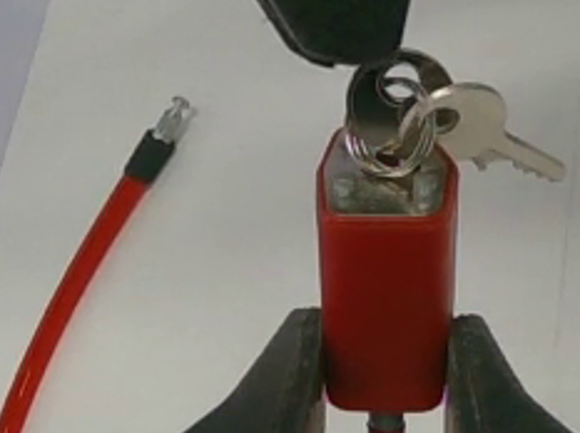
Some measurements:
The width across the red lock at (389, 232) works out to 1.7 cm.
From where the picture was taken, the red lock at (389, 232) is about 12.0 cm away.
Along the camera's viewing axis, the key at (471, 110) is 12.8 cm out.
